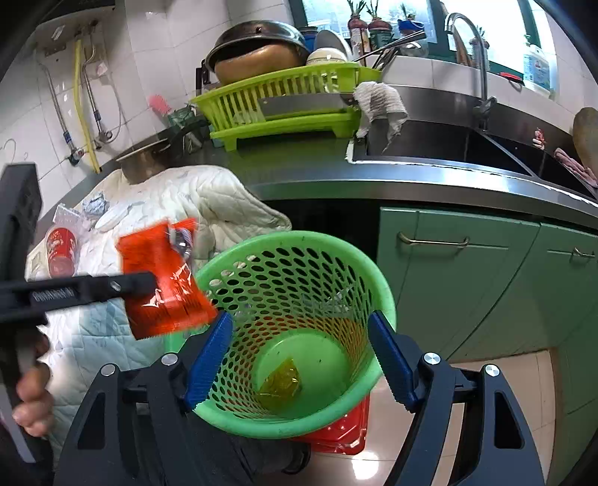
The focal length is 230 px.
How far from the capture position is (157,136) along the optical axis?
619 mm

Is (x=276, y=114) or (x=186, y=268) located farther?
(x=276, y=114)

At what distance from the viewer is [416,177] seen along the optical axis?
293 millimetres

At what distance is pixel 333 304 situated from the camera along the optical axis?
0.374 m

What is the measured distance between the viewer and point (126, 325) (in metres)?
0.240

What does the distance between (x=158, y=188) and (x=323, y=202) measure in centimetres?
37.5

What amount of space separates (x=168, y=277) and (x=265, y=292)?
239 mm

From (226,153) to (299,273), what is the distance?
1.305 feet

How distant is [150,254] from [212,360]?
0.120 metres

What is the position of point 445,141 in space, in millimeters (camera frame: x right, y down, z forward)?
(458, -349, 545)

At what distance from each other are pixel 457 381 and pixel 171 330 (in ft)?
0.659

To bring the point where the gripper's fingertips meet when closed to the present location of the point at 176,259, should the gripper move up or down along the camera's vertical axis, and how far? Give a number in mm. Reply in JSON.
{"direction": "up", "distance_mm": 32}

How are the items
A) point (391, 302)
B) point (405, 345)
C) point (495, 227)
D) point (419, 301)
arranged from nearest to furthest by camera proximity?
1. point (405, 345)
2. point (391, 302)
3. point (495, 227)
4. point (419, 301)

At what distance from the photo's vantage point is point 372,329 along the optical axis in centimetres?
10.7

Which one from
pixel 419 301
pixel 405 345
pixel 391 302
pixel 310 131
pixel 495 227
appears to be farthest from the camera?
pixel 310 131

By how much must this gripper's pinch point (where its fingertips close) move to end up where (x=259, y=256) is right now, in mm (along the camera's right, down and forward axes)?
(-59, -34, 220)

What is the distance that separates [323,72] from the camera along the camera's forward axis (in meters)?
0.360

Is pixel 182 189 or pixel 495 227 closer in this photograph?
pixel 495 227

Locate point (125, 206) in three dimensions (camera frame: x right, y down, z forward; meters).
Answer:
(-0.390, -0.108, 0.405)

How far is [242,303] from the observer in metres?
0.373

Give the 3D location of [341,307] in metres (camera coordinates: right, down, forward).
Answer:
(0.069, 0.084, 0.358)

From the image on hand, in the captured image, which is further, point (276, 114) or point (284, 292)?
point (276, 114)

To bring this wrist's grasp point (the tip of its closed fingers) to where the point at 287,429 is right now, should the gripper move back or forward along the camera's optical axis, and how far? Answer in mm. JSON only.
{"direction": "forward", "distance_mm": 20}

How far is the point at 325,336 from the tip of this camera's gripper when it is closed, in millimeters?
353

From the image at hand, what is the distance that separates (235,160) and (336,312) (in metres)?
0.379

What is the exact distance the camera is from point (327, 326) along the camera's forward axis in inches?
16.86

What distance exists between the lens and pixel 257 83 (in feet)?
1.311
